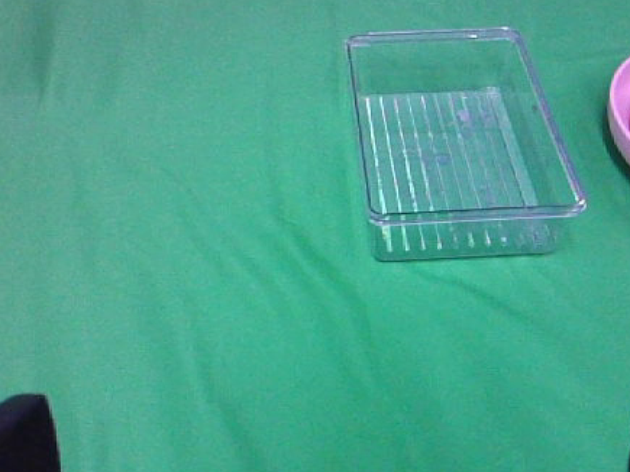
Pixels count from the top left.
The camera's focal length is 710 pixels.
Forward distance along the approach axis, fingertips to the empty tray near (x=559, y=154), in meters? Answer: 0.353 m in the pointing direction.
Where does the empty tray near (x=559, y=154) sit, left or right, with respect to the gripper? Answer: I'm going with right.
